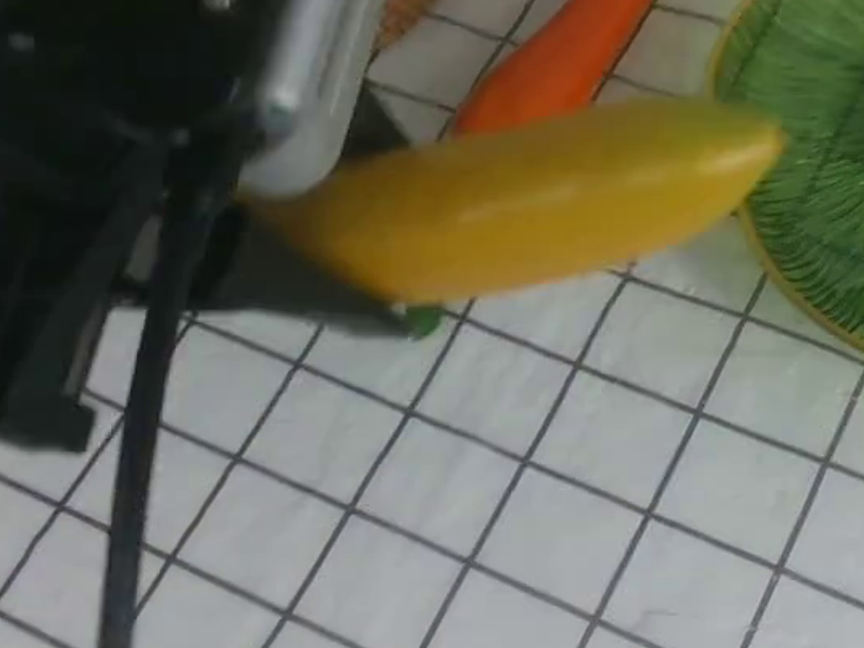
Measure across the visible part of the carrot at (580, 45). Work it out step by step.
Physical size ≈ 3.0 cm
Opposite edges: (553, 18), (608, 73)
Apparent size = √((608 - 553)² + (73 - 18)²) = 78 px
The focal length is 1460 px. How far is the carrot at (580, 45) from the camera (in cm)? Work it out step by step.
Distance from the camera = focal length × physical size / apparent size = 1460 × 3.0 / 78 = 56.2 cm
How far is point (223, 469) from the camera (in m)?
0.52
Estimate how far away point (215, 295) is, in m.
0.31
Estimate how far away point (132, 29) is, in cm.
25.5
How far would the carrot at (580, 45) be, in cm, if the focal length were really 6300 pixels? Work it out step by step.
Distance from the camera = focal length × physical size / apparent size = 6300 × 3.0 / 78 = 242.3 cm
